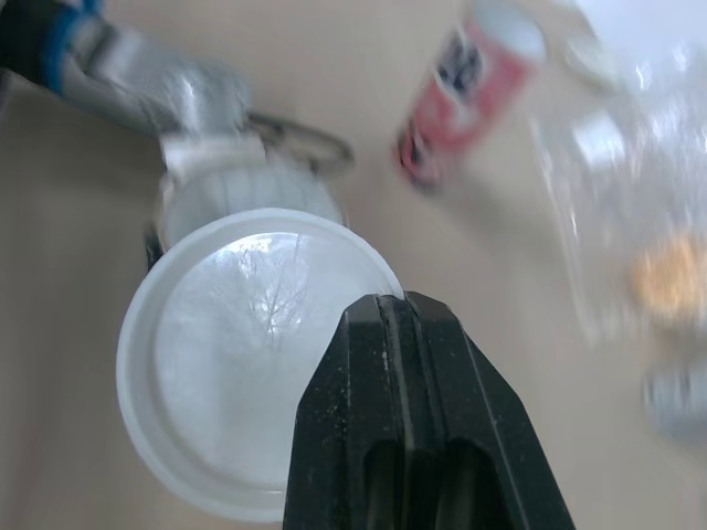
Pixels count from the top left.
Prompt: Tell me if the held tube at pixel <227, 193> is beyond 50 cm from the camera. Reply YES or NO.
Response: NO

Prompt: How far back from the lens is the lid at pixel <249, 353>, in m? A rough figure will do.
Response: The lid at pixel <249, 353> is at a depth of 0.11 m.

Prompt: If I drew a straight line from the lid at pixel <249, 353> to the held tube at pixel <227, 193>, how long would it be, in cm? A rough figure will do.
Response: A string stretched from the lid at pixel <249, 353> to the held tube at pixel <227, 193> would measure 13 cm.

